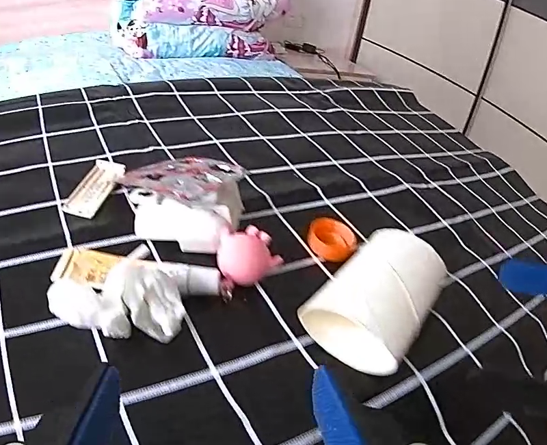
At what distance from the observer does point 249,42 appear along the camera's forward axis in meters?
1.614

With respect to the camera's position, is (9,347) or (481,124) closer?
(9,347)

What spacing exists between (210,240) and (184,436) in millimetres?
118

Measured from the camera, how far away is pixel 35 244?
226 millimetres

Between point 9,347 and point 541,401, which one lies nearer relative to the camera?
point 541,401

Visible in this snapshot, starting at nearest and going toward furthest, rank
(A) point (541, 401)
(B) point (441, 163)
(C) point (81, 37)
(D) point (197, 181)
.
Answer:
(A) point (541, 401), (D) point (197, 181), (B) point (441, 163), (C) point (81, 37)

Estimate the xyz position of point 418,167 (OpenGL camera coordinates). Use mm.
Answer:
(155, 60, -427)

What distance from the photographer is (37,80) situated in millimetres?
1144

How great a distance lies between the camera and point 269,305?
233 mm

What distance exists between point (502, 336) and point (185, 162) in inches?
9.96

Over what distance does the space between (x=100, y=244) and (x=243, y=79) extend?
32.4 centimetres

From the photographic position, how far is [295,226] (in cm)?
29.7

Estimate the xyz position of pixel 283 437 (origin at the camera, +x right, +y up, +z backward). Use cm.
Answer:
(0.7, -9.5, -17.0)

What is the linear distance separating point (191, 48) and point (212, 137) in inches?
50.93

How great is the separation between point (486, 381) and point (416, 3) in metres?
2.295

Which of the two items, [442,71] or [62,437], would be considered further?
[442,71]

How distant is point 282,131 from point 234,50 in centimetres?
133.2

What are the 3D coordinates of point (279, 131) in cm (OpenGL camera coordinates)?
(0.8, 9.1, -41.2)

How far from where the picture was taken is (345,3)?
2.209 m

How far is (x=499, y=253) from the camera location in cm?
33.9

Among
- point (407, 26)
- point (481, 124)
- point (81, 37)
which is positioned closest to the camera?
point (81, 37)

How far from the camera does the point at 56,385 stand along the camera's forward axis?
16.2 cm

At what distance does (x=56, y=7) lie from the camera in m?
1.501
